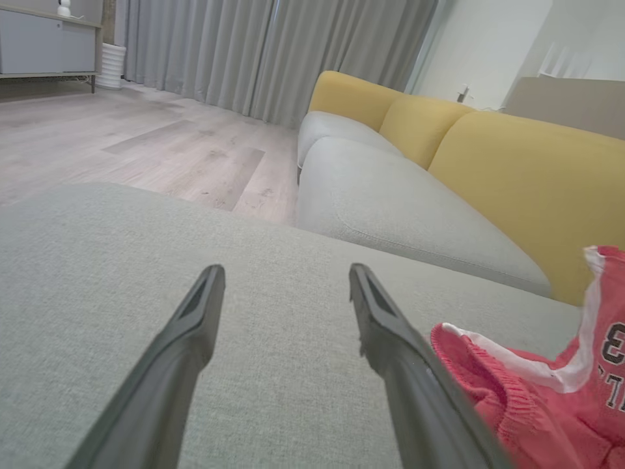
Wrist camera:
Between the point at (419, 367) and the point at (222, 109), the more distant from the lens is the point at (222, 109).
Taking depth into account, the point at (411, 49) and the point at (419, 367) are 4.0 meters apart.
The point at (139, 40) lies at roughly 3.3 meters from the camera.
